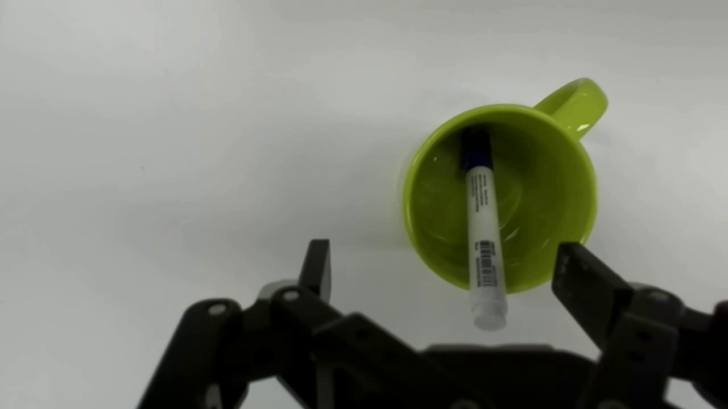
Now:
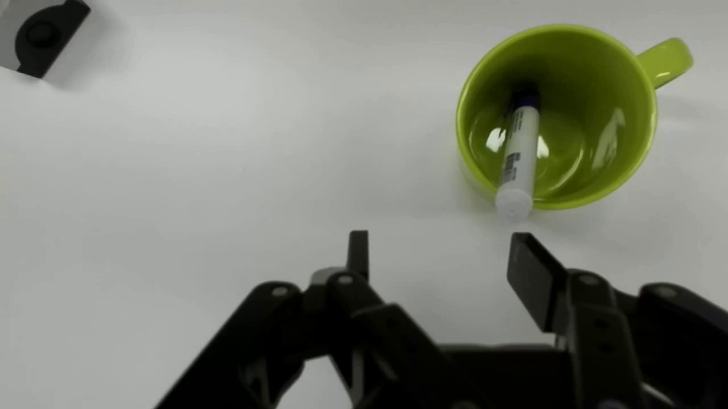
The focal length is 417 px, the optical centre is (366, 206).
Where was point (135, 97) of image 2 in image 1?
[1, 63]
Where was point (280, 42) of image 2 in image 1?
[189, 22]
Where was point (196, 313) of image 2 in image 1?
[84, 321]
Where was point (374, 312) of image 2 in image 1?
on the gripper
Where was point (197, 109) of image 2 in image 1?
[84, 88]
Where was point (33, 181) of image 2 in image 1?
out of view
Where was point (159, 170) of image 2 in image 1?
[35, 156]
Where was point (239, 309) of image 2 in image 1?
on the gripper
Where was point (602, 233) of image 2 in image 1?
hidden
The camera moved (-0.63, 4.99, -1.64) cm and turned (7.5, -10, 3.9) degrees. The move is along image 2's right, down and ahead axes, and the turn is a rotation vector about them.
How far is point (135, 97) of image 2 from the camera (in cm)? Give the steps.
Match in image 1: (1, 63)
Lens distortion: small
With the camera's turn undone = (1, 63) rotated by (-7.5, 10, -3.9) degrees = (116, 154)
Shift in y = 154 − 97 = 57 px
Pixels from centre = 154 − 206 = -52 px
Depth = (focal length × move down − pixels from centre × move ahead) ÷ shift = (417 × 4.99 − (-52) × (-1.64)) ÷ 57 = (2080.83 − 85.28) ÷ 57 = 1995.55 ÷ 57 = 35.0 cm
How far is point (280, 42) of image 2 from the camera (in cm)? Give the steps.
Match in image 1: (189, 22)
Lens distortion: small
With the camera's turn undone = (189, 22) rotated by (-7.5, 10, -3.9) degrees = (266, 101)
Shift in y = 101 − 42 = 59 px
Pixels from centre = 101 − 206 = -105 px
Depth = (focal length × move down − pixels from centre × move ahead) ÷ shift = (417 × 4.99 − (-105) × (-1.64)) ÷ 59 = (2080.83 − 172.2) ÷ 59 = 1908.63 ÷ 59 = 32.3 cm
